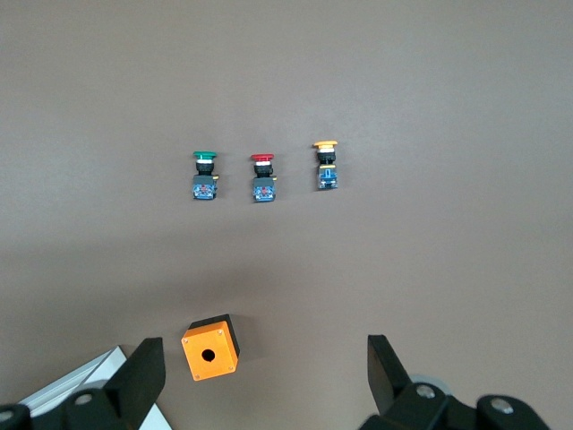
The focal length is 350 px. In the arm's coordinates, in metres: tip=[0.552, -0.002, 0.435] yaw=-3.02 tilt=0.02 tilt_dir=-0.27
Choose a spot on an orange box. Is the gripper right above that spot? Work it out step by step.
Orange box: pixel (209, 344)
Going straight down, the gripper lands at: (285, 223)
Error right in the image ≈ -0.124 m
Error up in the image ≈ -0.188 m
Image right, in the arm's axes = (cos(yaw), sin(yaw)) = (cos(-3.02), sin(-3.02)) = (-0.993, -0.121)
Image up, in the arm's axes = (-sin(yaw), cos(yaw)) = (0.121, -0.993)
Move = error right · image right + error up · image up = -0.124 · (-0.993, -0.121) + (-0.188) · (0.121, -0.993) = (0.100, 0.202) m
New position = tip + move = (0.552, -0.002) + (0.100, 0.202) = (0.652, 0.200) m
Length of the move = √(0.100² + 0.202²) = 0.225 m
Lined up (within 0.02 m)? 0.225 ≥ 0.02, so no
